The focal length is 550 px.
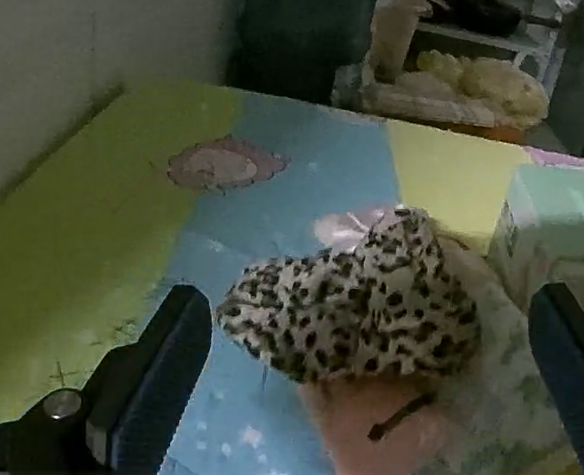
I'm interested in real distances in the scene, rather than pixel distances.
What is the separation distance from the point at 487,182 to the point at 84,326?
0.30 meters

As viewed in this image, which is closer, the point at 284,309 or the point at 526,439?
the point at 526,439

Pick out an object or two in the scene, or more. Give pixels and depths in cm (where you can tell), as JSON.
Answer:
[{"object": "blue water jug", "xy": [309, 8]}, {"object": "leopard-print cloth", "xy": [358, 314], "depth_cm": 20.0}]

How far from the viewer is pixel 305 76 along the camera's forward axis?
98.3 cm

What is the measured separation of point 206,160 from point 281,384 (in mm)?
194

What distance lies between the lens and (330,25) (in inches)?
36.60

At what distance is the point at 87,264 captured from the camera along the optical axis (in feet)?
0.88

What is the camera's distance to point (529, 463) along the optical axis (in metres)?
0.16

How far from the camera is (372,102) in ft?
3.33

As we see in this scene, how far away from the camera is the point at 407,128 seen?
0.46 metres

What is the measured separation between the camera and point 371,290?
0.660 feet

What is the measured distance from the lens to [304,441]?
0.20m

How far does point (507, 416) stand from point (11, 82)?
1.053 ft

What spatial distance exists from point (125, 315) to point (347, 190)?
17.8cm

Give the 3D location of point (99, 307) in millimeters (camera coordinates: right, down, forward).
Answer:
(-91, 35, 247)

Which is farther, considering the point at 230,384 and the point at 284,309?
the point at 230,384

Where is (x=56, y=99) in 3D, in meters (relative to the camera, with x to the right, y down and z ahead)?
(-0.177, -0.094, 0.366)

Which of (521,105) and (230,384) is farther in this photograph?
(521,105)
